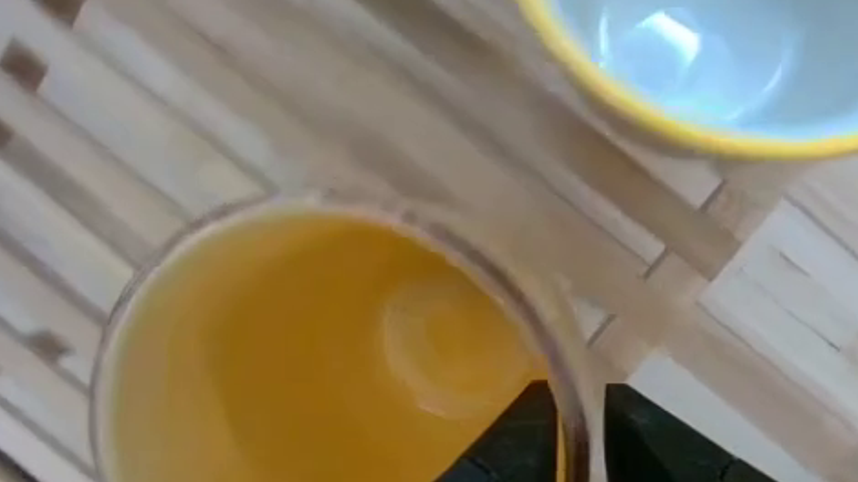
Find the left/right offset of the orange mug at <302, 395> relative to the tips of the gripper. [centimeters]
left by 6.5 cm
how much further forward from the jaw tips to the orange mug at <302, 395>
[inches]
1.4 in
